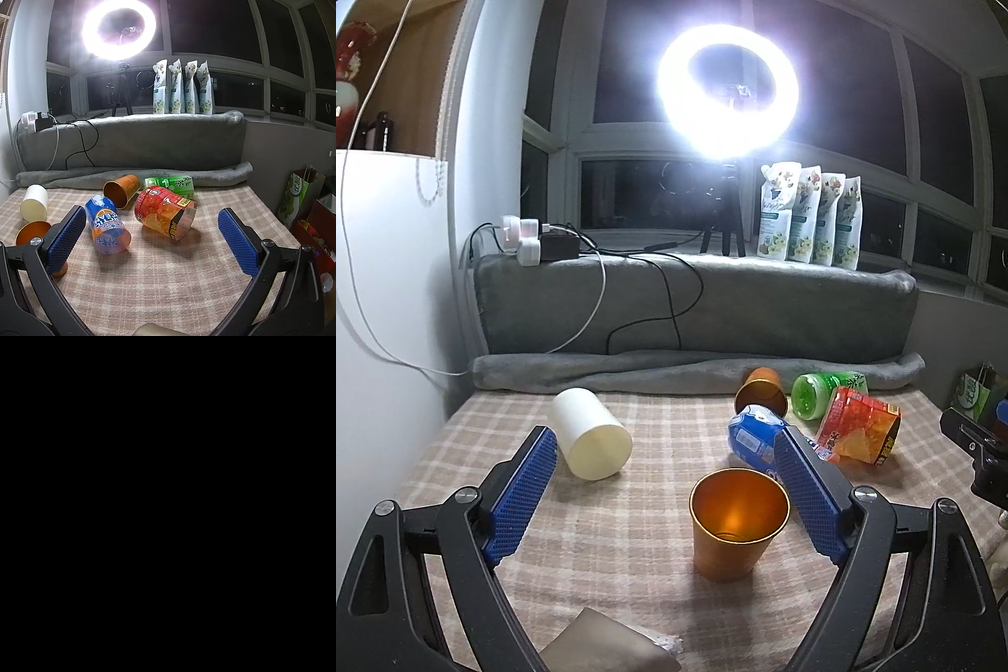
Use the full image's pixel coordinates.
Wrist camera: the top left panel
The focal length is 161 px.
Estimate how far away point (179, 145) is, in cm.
46.2
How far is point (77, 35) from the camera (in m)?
0.883
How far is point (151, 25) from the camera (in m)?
0.406
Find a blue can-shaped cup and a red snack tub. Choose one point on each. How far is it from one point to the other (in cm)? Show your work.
Blue can-shaped cup: at (107, 226), depth ≈ 23.4 cm
Red snack tub: at (163, 215), depth ≈ 25.6 cm
Offset in the image plane ≈ 9.0 cm
Depth offset = 25.6 - 23.4 = 2.2 cm
Total distance = sqrt(offset in the image plane^2 + depth offset^2) = sqrt(9.0^2 + 2.2^2) = 9.3 cm
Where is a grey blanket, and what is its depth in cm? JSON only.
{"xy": [149, 172], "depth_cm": 45.1}
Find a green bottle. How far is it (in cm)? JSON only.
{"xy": [172, 184], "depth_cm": 36.7}
